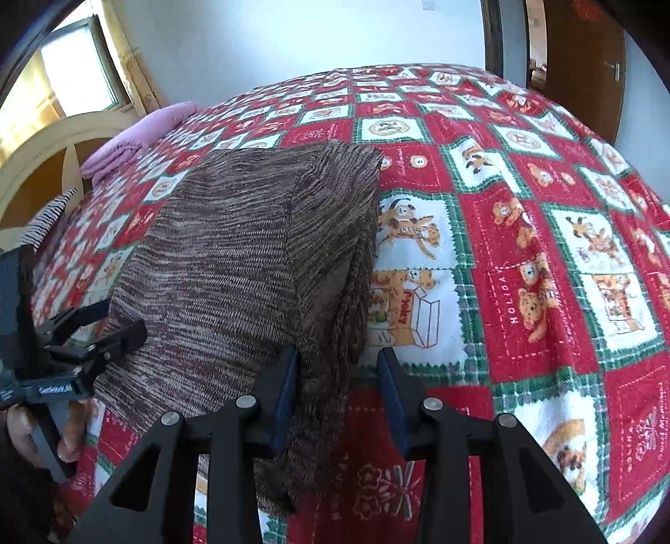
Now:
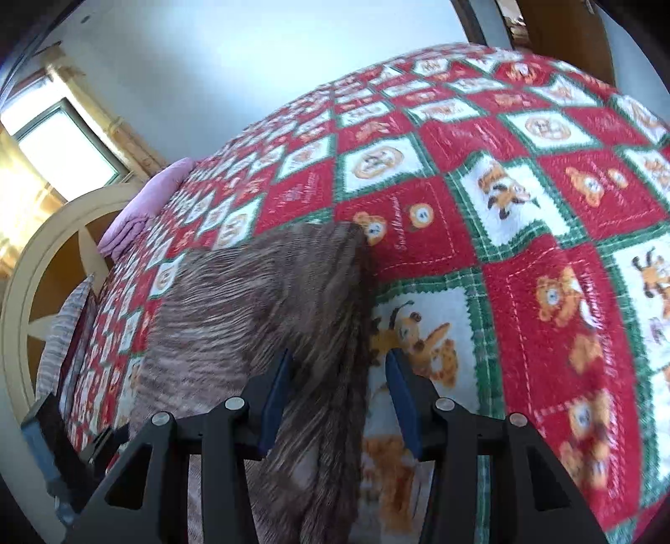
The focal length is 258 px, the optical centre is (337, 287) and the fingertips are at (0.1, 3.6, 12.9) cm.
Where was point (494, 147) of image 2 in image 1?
[478, 139]
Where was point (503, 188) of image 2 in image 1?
[478, 157]
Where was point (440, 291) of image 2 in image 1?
[428, 199]
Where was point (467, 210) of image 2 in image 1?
[451, 166]
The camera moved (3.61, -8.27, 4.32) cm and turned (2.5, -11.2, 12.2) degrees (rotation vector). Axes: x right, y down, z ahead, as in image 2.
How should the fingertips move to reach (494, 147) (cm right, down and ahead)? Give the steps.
Same point in image 1: (478, 139)
Lens distortion: too large to triangulate
Depth: about 16.9 cm
Right of the camera: about 13.6 cm
Down from the camera: about -12.2 cm
Offset = (right, down, depth) - fingertips = (13.6, -12.2, 16.9) - (0.1, 3.6, 12.9) = (13.5, -15.8, 4.0) cm
Between the fingers? no
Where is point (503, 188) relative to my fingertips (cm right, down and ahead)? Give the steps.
Same point in image 1: (478, 157)
Lens distortion: too large to triangulate
Depth: about 13.4 cm
Right of the camera: about 10.8 cm
Down from the camera: about -6.5 cm
Offset = (right, down, depth) - fingertips = (10.8, -6.5, 13.4) - (0.1, 3.6, 12.9) = (10.7, -10.1, 0.5) cm
Between the fingers? no
